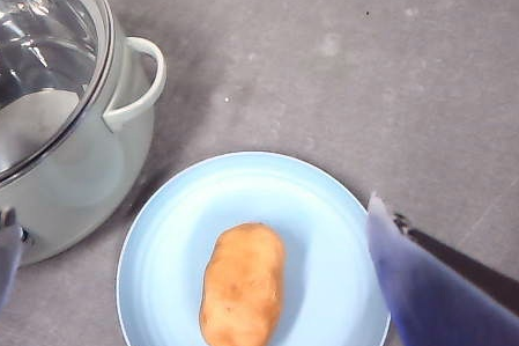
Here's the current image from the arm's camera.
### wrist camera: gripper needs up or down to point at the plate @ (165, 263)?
down

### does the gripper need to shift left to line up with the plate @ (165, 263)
yes

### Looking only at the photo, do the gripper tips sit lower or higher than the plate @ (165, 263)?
higher

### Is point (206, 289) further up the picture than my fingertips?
no

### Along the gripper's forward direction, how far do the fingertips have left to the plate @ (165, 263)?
231 millimetres

